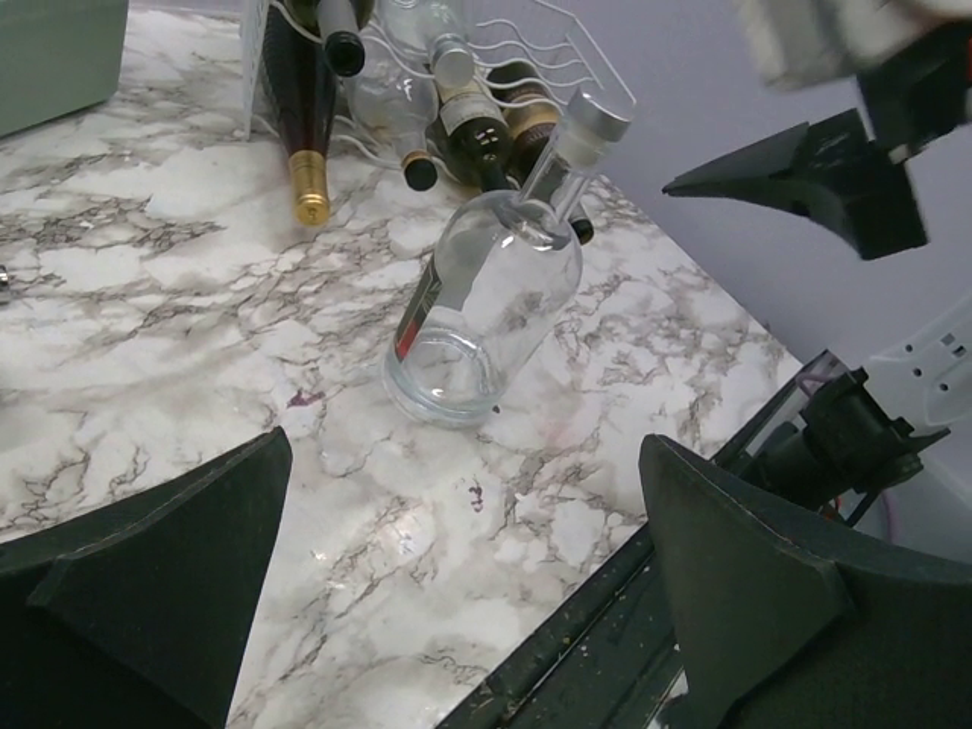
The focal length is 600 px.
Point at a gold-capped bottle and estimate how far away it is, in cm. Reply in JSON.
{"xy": [298, 79], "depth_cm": 53.4}
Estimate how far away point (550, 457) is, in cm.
46.4
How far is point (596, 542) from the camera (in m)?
0.432
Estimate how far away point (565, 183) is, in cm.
32.8
